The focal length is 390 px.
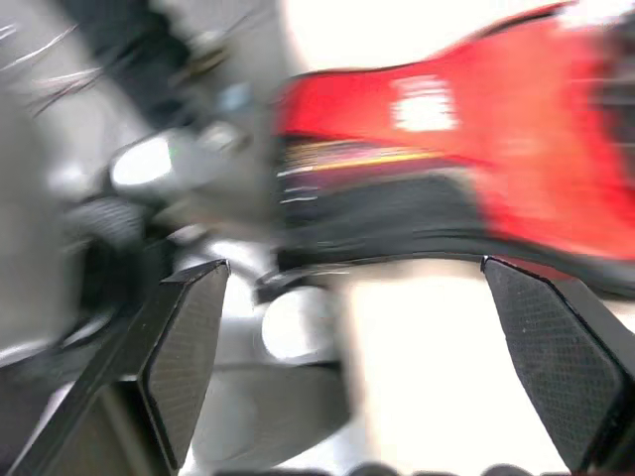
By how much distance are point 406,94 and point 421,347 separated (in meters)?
0.145

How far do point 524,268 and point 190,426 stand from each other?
7.9 cm

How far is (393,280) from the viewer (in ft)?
0.669

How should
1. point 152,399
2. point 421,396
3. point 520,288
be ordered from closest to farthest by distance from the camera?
point 152,399 → point 520,288 → point 421,396

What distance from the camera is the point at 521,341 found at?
87 mm

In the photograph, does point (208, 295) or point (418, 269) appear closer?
point (208, 295)

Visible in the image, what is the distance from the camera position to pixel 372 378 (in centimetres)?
19.9

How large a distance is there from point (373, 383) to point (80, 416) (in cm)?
16.6

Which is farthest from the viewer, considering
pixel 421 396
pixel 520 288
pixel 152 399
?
pixel 421 396

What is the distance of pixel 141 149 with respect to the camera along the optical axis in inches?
16.46

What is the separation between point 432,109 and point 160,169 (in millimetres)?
285

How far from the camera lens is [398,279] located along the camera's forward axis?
8.00 inches

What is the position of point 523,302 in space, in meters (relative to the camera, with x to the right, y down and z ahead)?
(0.047, 0.014, 0.086)

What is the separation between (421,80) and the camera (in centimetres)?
23.4

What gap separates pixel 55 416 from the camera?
5.4 cm

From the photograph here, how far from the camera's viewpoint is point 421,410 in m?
0.186

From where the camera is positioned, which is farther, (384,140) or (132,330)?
(384,140)

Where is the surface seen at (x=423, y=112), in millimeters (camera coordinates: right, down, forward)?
(64, -72, 225)

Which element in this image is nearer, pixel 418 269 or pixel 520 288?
pixel 520 288

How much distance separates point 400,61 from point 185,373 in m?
0.232

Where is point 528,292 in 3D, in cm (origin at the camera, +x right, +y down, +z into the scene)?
(4.7, 1.2, 8.4)

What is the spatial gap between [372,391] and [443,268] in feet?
0.236

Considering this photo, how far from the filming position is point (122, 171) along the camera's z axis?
1.294 feet
